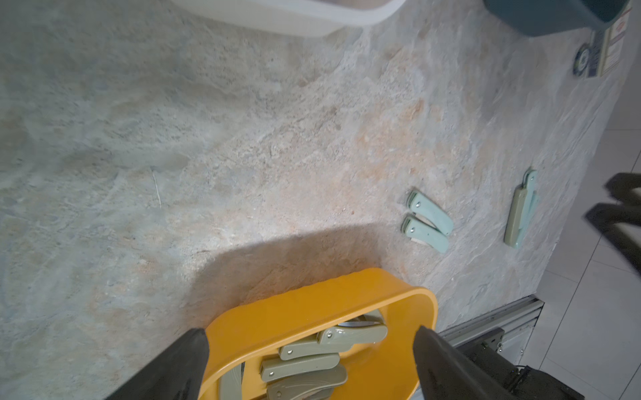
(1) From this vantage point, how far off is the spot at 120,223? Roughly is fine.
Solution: about 6 in
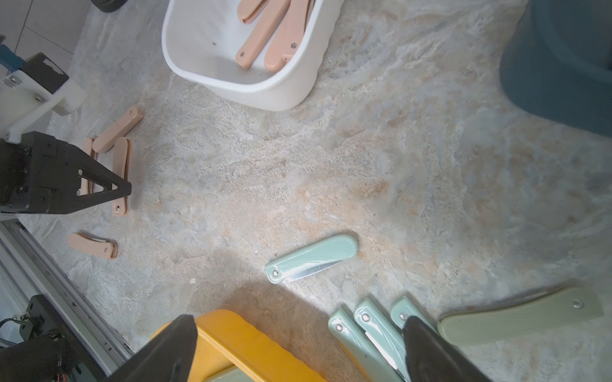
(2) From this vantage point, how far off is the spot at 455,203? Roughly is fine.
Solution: about 7 in
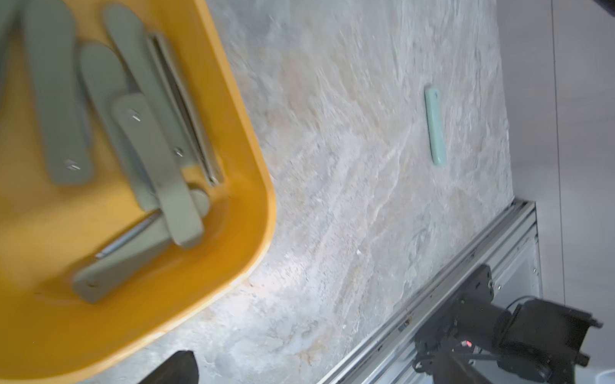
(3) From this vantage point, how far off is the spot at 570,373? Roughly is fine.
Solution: about 10 in
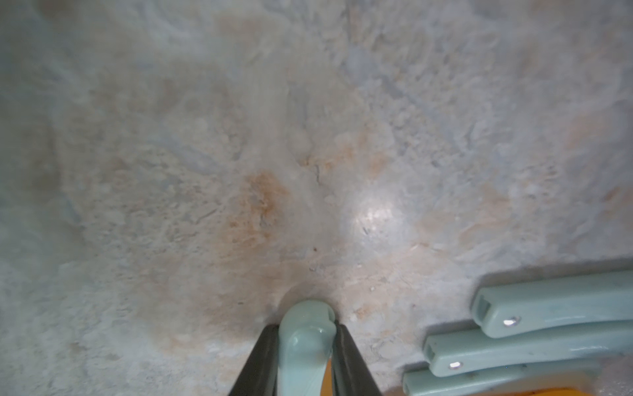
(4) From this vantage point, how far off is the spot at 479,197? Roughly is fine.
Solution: about 3 in
